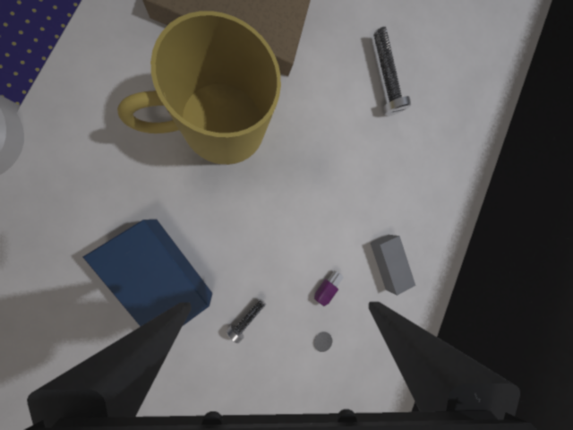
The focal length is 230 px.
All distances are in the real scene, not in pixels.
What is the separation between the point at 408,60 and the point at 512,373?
18.88 inches

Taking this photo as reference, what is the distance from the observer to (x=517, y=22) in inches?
13.85

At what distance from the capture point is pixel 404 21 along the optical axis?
0.304m

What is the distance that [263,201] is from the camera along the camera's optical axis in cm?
25.9

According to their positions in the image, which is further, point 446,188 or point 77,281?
point 446,188

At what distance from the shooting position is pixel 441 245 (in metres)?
0.318

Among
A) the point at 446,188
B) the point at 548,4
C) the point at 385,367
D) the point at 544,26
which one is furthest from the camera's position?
the point at 544,26

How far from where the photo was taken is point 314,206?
0.898 feet

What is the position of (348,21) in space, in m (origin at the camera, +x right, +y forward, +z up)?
(0.078, 0.285, 0.242)

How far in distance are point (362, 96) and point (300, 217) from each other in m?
0.175

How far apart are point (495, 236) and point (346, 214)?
366 mm

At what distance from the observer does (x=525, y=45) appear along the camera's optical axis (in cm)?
35.6

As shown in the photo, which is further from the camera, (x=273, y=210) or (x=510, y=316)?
(x=510, y=316)

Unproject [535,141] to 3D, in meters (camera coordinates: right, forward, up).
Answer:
(0.488, 0.443, 0.143)

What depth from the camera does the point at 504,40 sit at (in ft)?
1.134

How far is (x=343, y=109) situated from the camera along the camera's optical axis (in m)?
0.283

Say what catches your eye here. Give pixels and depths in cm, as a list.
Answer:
- coin (322, 341): 27.4 cm
- bolt (243, 323): 24.1 cm
- mug (210, 86): 24.2 cm
- plug (328, 288): 26.2 cm
- block (149, 272): 19.6 cm

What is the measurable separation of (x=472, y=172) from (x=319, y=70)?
26.4 cm
